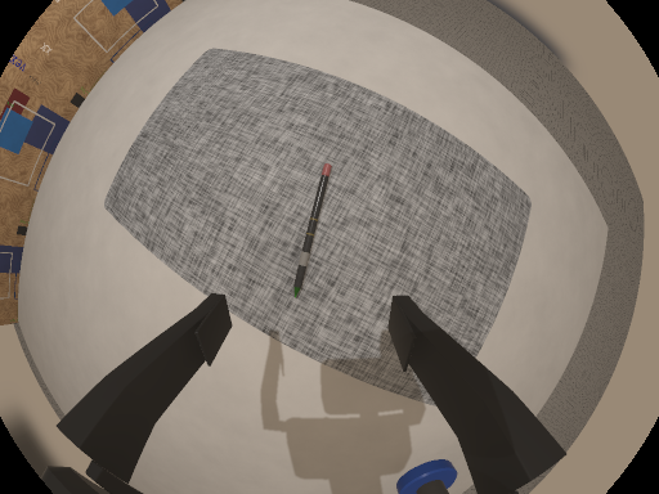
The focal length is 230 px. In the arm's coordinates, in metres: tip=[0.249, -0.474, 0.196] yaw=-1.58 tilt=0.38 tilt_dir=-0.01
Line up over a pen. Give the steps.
Pen: pixel (312, 228)
Going straight down, the gripper lands at: (316, 290)
Gap right in the image: about -0.003 m
Gap up in the image: about 0.057 m
Image right, in the arm's axes = (cos(yaw), sin(yaw)) = (cos(-1.58), sin(-1.58)) = (-0.009, -1.000)
Image up, in the arm's axes = (-sin(yaw), cos(yaw)) = (1.000, -0.009)
Move = gap right * image right + gap up * image up = -0.003 * (-0.009, -1.000) + 0.057 * (1.000, -0.009) = (0.057, 0.002) m
New position = tip + move = (0.249, -0.474) + (0.057, 0.002) = (0.306, -0.472) m
Distance to move = sqrt(0.057^2 + 0.002^2) = 0.057 m
Lined up before moving (within 0.02 m)? 0.057 >= 0.02, so no
